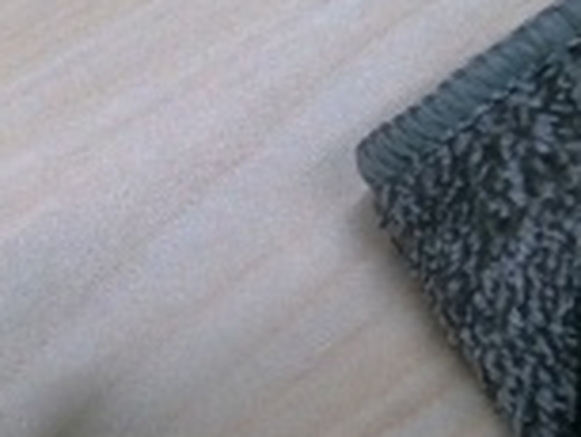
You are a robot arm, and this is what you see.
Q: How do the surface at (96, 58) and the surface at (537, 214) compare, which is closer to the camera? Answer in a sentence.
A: Between the surface at (96, 58) and the surface at (537, 214), the lens is nearest to the surface at (537, 214).
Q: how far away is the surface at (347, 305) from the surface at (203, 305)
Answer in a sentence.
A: The vector from the surface at (203, 305) to the surface at (347, 305) has a length of 0.020 m.
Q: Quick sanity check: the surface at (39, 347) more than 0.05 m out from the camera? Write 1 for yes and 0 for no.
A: 1
